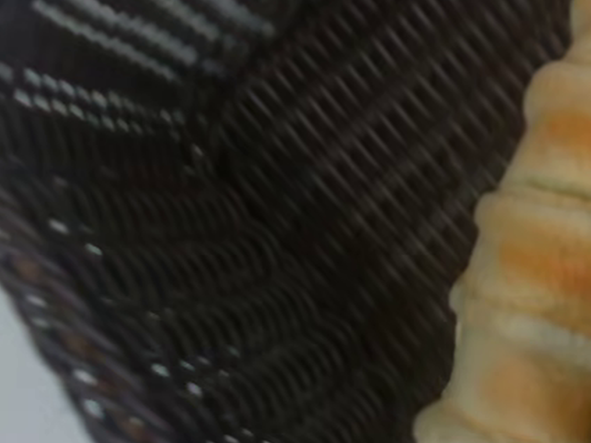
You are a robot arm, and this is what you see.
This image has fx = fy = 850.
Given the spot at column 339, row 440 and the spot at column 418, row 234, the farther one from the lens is the spot at column 418, row 234.
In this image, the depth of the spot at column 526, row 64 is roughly 270 mm.
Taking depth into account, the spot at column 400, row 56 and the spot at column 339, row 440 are 131 mm apart.
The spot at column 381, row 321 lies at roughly 268 mm from the camera.
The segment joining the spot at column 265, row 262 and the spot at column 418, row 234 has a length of 51 mm.
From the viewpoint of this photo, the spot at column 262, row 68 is 303 mm away.
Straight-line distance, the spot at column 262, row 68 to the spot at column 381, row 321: 100 mm.
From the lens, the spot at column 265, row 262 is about 277 mm away.
